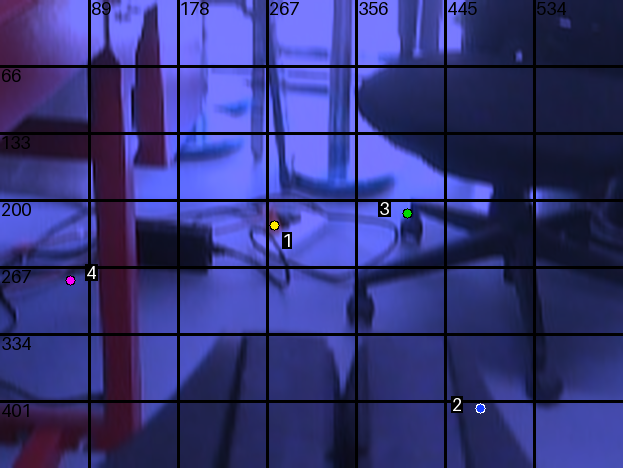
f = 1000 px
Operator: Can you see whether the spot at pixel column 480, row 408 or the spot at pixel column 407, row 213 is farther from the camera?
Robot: It would be the spot at pixel column 407, row 213.
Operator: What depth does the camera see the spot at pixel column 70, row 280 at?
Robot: Roughly 1.97 metres from the viewpoint.
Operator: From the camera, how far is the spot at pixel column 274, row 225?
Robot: The depth is 2.16 metres.
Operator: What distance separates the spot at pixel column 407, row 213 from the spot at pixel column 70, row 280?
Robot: Straight line: 0.79 metres.
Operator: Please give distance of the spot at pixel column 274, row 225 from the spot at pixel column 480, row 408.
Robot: Around 2.06 metres, point to point.
